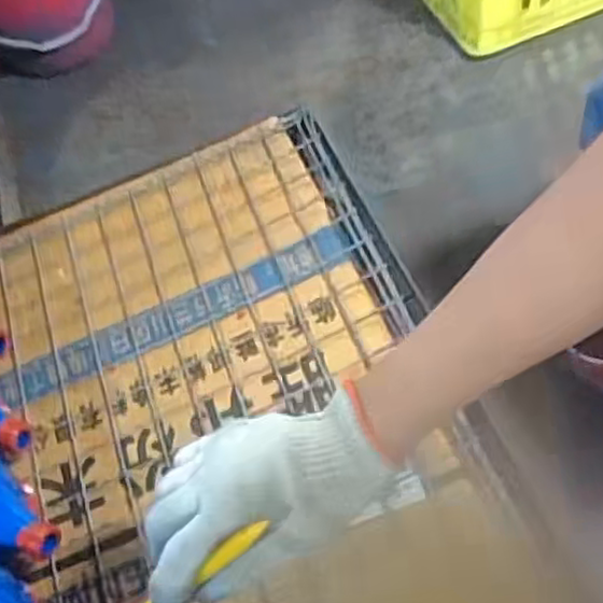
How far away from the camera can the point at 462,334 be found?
0.351 metres

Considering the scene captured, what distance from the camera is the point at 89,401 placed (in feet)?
2.052

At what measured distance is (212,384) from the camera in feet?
1.998

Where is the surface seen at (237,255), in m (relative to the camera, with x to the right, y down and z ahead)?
(-0.056, -0.037, 0.680)

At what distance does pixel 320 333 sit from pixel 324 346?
1.4 cm

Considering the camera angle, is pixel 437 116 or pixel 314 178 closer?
pixel 314 178

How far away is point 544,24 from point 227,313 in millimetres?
564

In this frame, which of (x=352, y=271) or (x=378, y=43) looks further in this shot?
(x=378, y=43)

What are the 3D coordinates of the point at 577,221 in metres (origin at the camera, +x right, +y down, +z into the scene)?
(0.115, -0.032, 0.314)

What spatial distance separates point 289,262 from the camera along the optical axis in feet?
2.173

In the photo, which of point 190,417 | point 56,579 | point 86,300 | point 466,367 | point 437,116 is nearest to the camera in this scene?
point 466,367

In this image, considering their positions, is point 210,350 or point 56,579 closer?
point 56,579

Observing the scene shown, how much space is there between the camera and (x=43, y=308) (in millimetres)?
692

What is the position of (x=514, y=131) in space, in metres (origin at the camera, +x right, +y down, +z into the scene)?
(0.235, -0.182, 0.849)

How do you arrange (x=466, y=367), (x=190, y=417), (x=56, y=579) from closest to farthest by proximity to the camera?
(x=466, y=367) → (x=56, y=579) → (x=190, y=417)

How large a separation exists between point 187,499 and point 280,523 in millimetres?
52

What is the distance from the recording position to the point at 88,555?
543 mm

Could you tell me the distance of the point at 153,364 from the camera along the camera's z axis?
63.2cm

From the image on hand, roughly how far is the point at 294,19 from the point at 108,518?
28.87 inches

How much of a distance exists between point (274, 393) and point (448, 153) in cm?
40.8

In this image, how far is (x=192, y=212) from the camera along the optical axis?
2.367ft

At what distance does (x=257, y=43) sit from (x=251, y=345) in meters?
0.553

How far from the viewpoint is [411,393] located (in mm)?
370
